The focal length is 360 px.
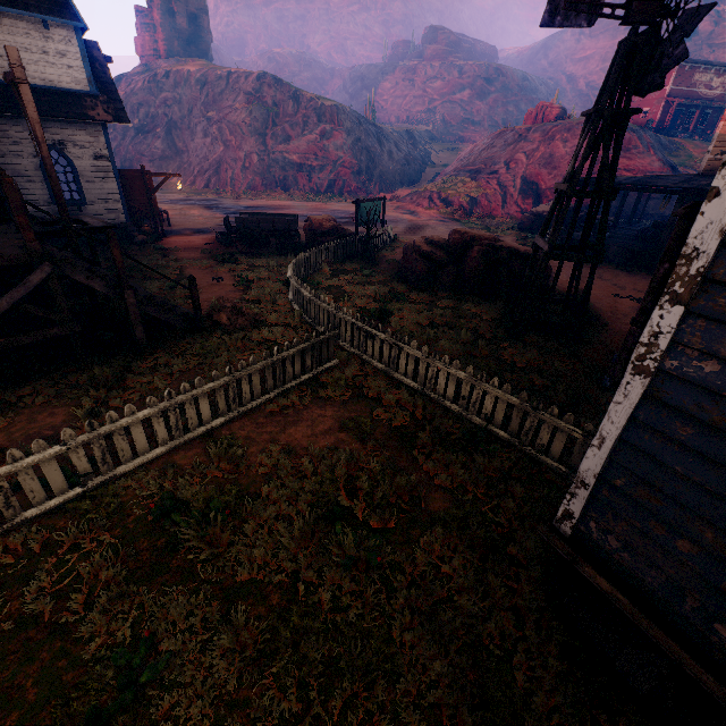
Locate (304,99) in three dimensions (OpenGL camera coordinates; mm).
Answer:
(-7127, 32173, -44281)

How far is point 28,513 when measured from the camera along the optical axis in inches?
176

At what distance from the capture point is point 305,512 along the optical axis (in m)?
4.75

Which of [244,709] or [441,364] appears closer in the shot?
[244,709]

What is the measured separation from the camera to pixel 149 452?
545 centimetres

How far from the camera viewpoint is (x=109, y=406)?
259 inches

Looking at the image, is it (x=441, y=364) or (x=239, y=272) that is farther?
(x=239, y=272)

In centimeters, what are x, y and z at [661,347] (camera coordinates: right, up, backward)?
(205, 10, -248)

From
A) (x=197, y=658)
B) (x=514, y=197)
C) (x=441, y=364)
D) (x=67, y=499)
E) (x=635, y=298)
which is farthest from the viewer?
(x=514, y=197)

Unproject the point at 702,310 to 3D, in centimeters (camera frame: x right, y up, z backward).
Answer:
(213, 33, -227)

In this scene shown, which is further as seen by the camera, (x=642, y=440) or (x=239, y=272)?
(x=239, y=272)

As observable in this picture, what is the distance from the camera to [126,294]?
25.2 ft

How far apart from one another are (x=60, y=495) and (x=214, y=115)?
176 feet

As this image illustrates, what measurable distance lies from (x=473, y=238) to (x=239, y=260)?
9541 mm

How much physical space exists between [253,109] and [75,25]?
34.7 meters

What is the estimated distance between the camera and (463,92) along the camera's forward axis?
63.5 m

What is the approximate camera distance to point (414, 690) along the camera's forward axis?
330cm

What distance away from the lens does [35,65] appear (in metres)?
13.4

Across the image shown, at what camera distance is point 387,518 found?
451 centimetres

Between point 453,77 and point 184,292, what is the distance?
74.7 meters

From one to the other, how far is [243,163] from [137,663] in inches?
1846

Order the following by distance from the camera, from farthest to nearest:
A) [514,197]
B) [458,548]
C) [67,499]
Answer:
[514,197]
[67,499]
[458,548]

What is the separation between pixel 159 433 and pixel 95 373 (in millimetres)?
3235
